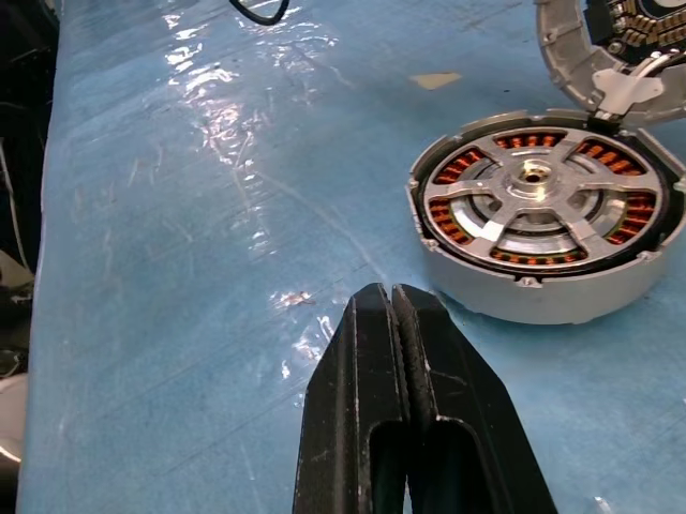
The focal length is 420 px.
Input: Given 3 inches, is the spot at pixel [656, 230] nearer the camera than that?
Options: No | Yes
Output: No
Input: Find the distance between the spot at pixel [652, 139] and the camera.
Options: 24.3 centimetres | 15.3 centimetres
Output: 15.3 centimetres
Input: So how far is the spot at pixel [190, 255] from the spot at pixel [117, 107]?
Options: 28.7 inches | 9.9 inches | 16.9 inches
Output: 9.9 inches
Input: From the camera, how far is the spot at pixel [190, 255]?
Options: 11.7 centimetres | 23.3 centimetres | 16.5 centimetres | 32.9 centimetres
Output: 23.3 centimetres
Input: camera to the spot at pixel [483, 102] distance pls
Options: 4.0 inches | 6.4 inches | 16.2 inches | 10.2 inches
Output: 10.2 inches
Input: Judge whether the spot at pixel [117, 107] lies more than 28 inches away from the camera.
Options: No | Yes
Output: No
